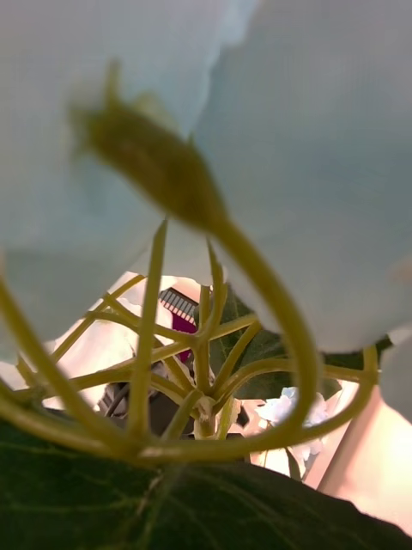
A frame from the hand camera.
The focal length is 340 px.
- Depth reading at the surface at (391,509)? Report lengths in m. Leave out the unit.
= 0.38
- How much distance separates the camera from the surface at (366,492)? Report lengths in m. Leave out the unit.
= 0.42
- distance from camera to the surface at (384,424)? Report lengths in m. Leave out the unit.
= 0.45
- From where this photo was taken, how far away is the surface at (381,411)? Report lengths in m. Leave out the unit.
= 0.47
